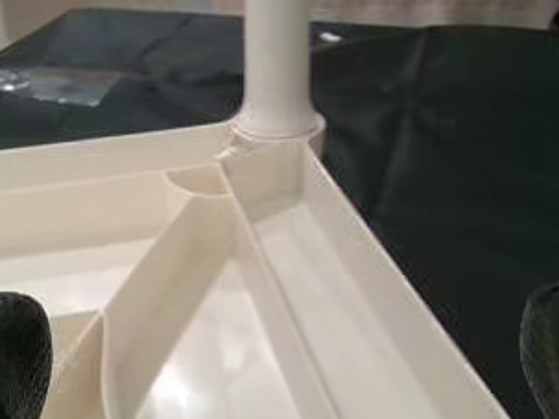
Q: Please report the distance between the lens and the spot at pixel (358, 311). Roughly is fine. Tell me briefly.
A: 12 inches.
Q: Please report the distance between the lens and the spot at pixel (545, 340). Roughly is fine. Tell me briefly.
A: 4 inches.
Q: Please report the distance between the lens and the spot at pixel (432, 91). Roughly is fine. Tell me briefly.
A: 22 inches.
Q: Please report the distance between the lens and the spot at pixel (82, 216). Roughly is fine. Tell me briefly.
A: 14 inches.
Q: Please report the distance between the lens and the spot at pixel (410, 200). Roughly is fine. Tell me briefly.
A: 17 inches.
Q: Please report the distance between the lens and the spot at pixel (26, 270). Roughly is fine. Tell me briefly.
A: 13 inches.
